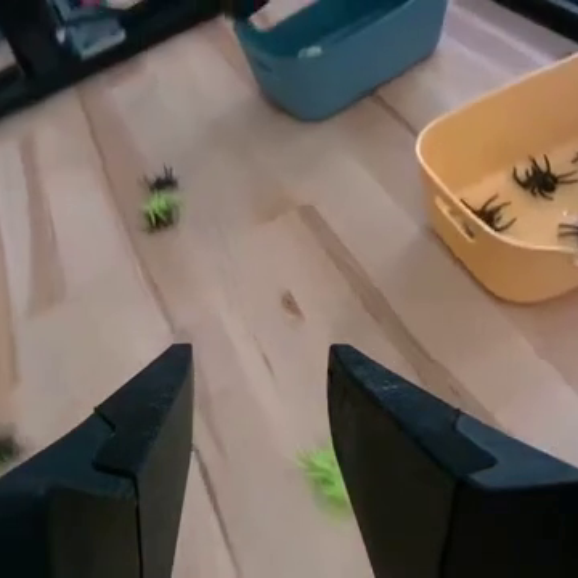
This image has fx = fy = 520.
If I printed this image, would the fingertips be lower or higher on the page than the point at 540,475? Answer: Higher.
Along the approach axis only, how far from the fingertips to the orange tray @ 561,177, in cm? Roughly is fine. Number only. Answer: 21
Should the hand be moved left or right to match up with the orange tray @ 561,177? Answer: right
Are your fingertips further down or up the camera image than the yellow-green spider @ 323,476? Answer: Up.
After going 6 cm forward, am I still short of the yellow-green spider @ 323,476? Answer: Yes.
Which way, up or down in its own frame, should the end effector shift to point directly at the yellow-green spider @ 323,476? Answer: down
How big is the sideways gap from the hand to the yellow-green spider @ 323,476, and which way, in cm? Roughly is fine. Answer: 4 right
